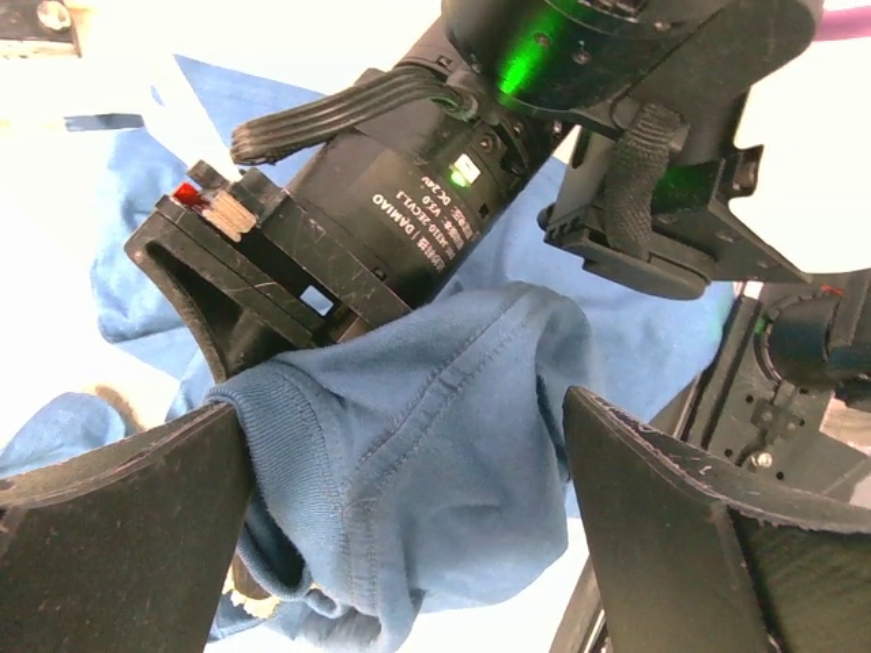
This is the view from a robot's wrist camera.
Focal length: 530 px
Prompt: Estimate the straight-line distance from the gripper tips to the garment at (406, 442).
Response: 25 millimetres.

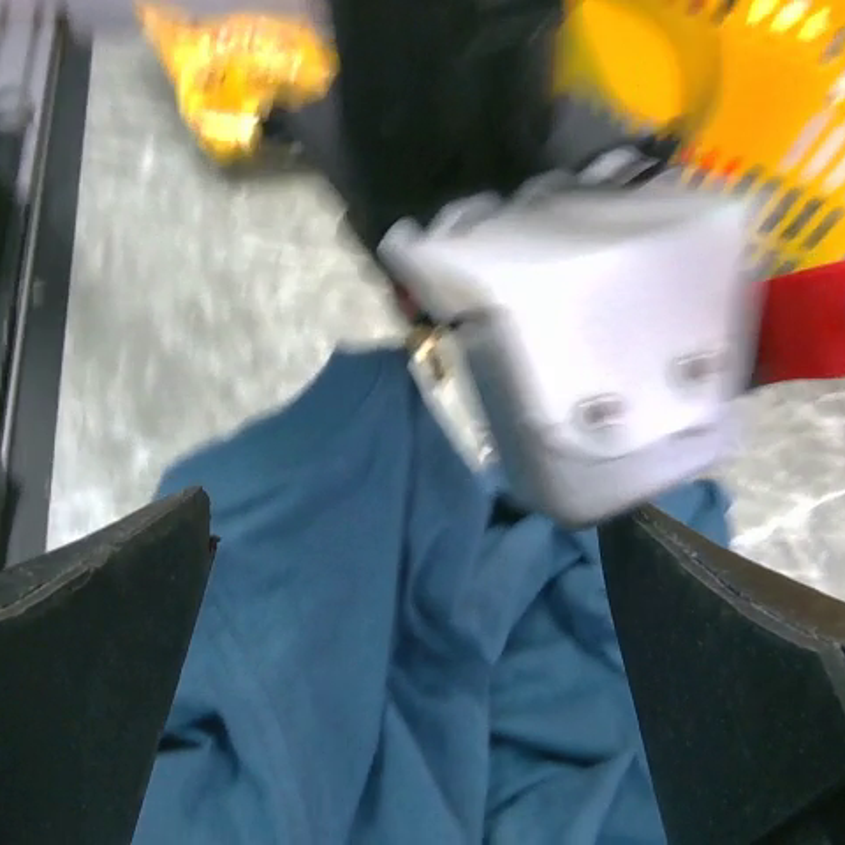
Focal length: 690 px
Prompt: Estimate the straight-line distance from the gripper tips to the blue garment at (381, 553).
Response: 100 millimetres.

